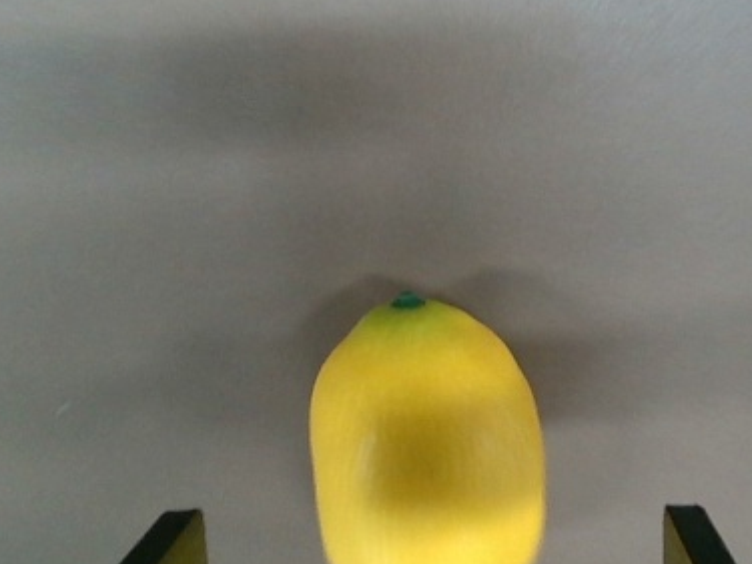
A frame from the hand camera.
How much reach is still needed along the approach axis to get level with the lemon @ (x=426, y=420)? 2.4 centimetres
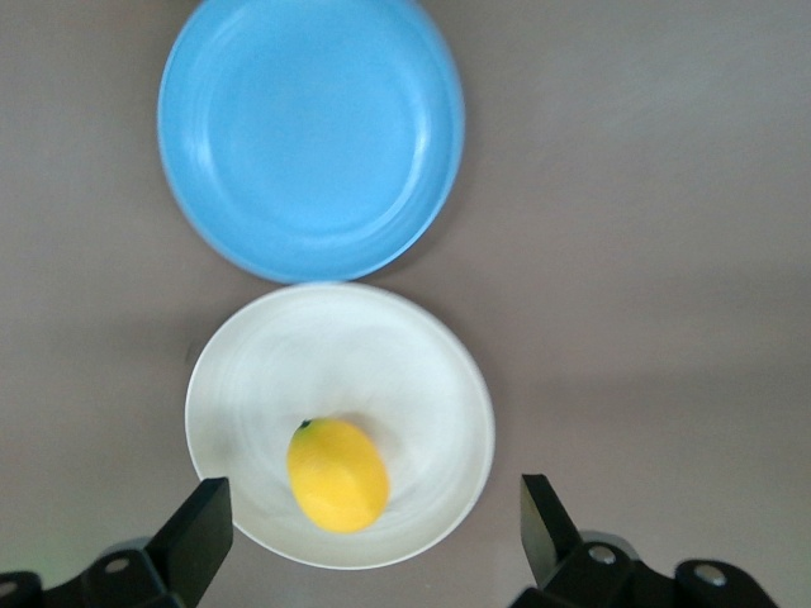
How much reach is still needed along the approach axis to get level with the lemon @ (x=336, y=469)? 15.8 centimetres
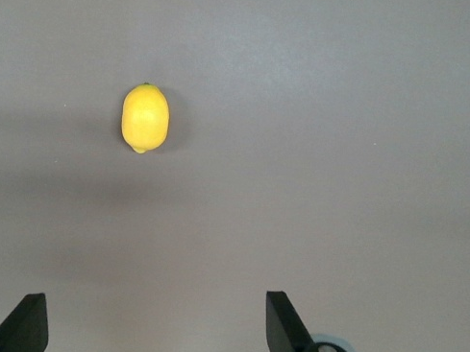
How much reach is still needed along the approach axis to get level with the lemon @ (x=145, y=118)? 31.0 centimetres
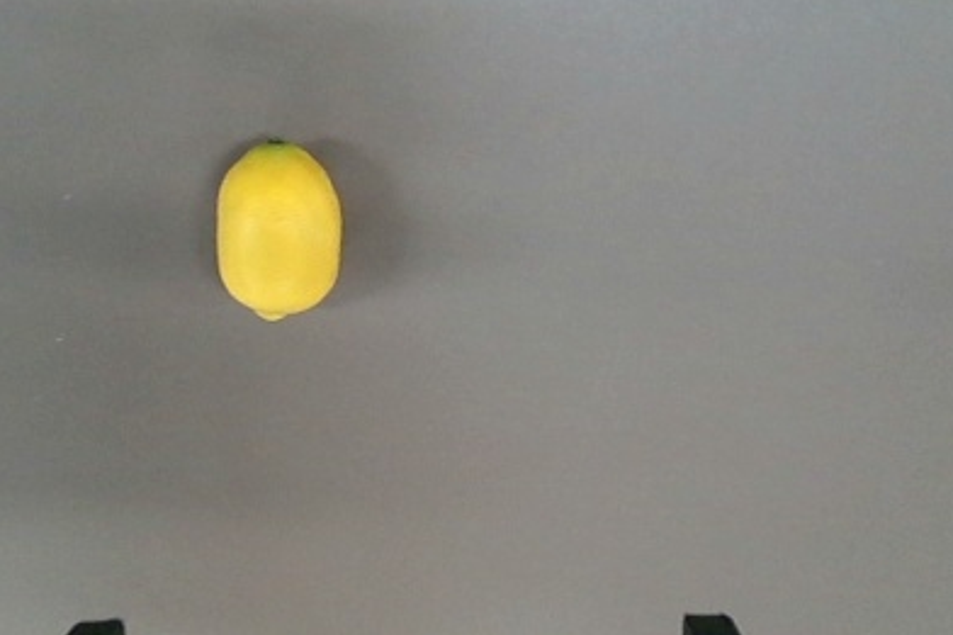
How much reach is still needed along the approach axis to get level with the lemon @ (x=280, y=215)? 28.9 centimetres
